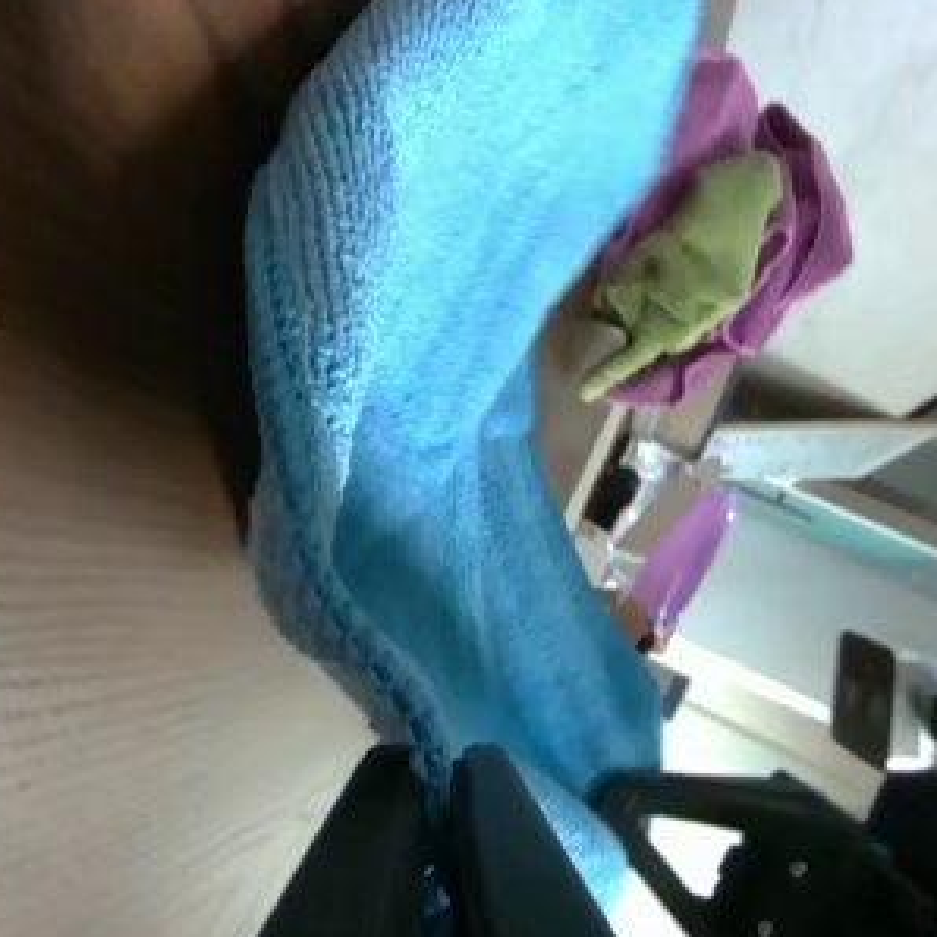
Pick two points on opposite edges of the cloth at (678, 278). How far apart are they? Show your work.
True span ≈ 6.2 cm
Edges: (639, 245), (723, 317)
Apparent span = sqrt((723 - 639)^2 + (317 - 245)^2) = 111 px
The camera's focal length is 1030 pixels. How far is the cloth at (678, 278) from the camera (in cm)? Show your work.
Depth = focal length * true span / apparent span = 1030 * 6.2 / 111 = 57.5 cm
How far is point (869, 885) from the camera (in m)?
0.31
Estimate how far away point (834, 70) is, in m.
0.73
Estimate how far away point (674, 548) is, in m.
1.79
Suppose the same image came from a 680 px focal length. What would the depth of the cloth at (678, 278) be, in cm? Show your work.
Depth = focal length * true span / apparent span = 680 * 6.2 / 111 = 38.0 cm
